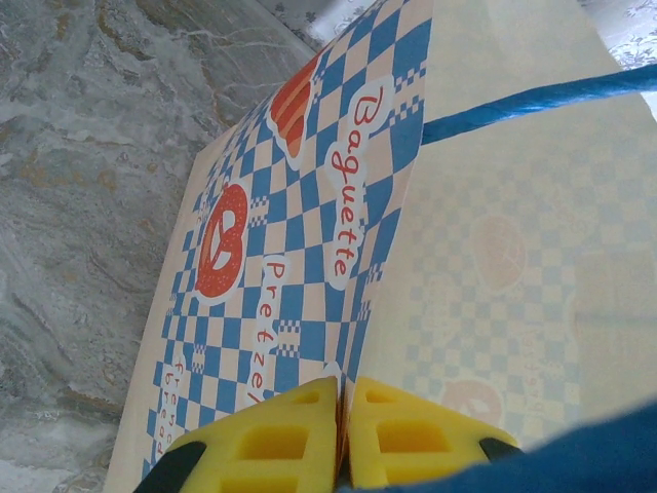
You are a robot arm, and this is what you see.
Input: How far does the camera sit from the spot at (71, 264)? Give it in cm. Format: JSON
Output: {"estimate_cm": 28}
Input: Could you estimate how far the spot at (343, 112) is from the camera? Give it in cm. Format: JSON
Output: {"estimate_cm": 11}
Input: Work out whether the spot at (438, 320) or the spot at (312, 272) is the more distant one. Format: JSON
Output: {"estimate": "spot at (438, 320)"}
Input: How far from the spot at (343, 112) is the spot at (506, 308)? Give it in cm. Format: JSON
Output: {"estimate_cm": 21}
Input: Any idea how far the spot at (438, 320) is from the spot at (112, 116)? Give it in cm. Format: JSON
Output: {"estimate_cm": 29}
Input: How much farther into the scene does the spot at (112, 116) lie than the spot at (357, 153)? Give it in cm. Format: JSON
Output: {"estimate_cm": 20}
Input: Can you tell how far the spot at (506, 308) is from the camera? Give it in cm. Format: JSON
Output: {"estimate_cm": 27}
